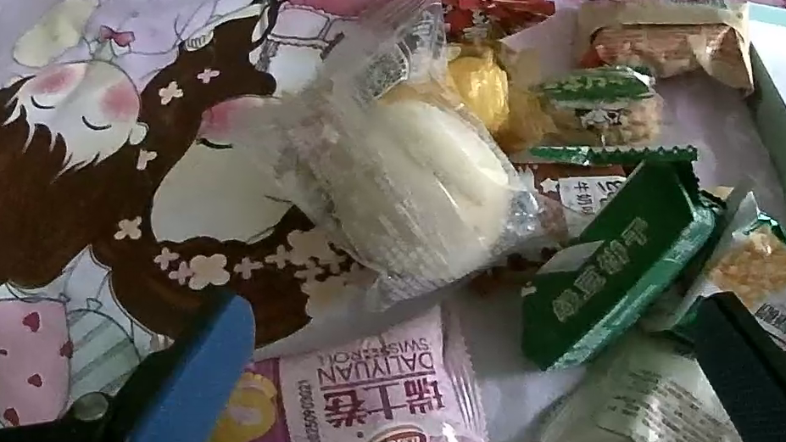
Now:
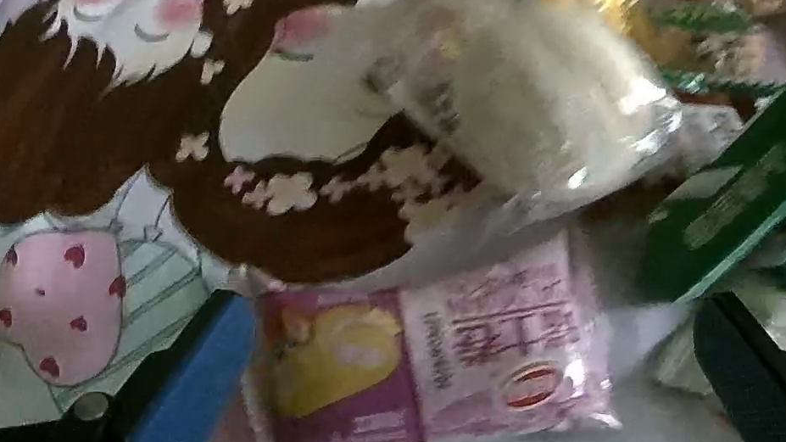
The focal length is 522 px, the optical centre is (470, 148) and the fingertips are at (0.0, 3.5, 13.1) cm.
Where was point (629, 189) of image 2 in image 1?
[502, 265]
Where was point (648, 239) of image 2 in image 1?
[523, 311]
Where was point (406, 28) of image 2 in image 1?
[299, 122]
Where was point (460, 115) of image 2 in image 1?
[334, 205]
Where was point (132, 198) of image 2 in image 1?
[78, 273]
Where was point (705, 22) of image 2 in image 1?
[597, 91]
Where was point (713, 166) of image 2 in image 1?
[579, 241]
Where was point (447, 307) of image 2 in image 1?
[318, 375]
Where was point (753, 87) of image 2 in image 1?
[642, 155]
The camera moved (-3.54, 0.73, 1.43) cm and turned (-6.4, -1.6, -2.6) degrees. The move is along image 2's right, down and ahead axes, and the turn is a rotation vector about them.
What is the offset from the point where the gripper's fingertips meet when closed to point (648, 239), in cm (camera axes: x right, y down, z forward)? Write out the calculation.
Same point in image 1: (523, 311)
Lens distortion: small
Corrected for the turn = (523, 311) rotated by (6.4, 1.6, 2.6) degrees = (530, 252)
Parallax in x = 530 - 648 = -118 px
Pixels from centre = 530 - 470 = 60 px
Depth = (focal length × move right - pixels from centre × move ahead) / parallax = (522 × (-3.54) - 60 × 1.43) / (-118) = (-1847.88 - 85.8) / (-118) = -1933.68 / (-118) = 16.4 cm
Right of the camera ≈ 5.9 cm
Down from the camera ≈ 3.0 cm
From the fingertips = (right, down, depth) - fingertips = (5.9, 3.0, 16.4) - (0.0, 3.5, 13.1) = (5.9, -0.5, 3.3) cm
If I closed now, would that point be between the fingertips? no
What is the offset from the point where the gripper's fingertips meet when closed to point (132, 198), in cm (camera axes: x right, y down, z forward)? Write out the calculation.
Same point in image 1: (78, 273)
Lens distortion: too large to triangulate
Depth by eye ≈ 15.9 cm
Right of the camera ≈ -12.2 cm
Down from the camera ≈ 1.8 cm
From the fingertips = (right, down, depth) - fingertips = (-12.2, 1.8, 15.9) - (0.0, 3.5, 13.1) = (-12.2, -1.7, 2.8) cm
If I closed now, would that point be between the fingertips? no
